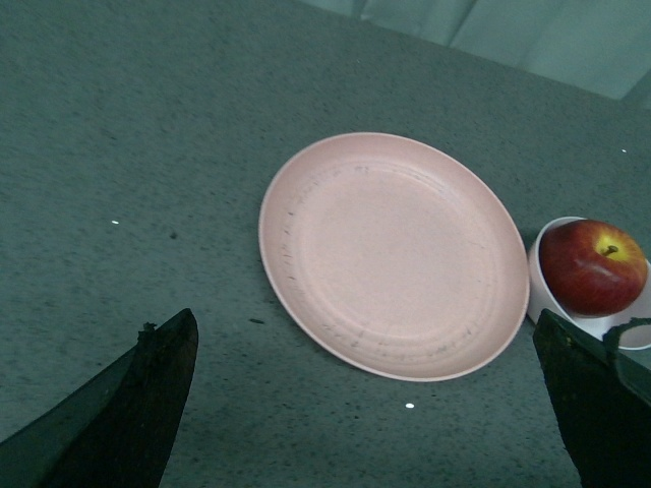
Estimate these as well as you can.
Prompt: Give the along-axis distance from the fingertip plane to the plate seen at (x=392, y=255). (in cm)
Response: 21.7

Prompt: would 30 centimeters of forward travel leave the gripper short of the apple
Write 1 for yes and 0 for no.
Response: 0

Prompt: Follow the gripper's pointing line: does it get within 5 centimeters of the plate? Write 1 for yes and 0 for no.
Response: 0

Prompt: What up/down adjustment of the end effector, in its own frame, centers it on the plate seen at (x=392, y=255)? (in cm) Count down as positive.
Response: 11.0

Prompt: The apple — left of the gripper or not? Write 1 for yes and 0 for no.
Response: 0

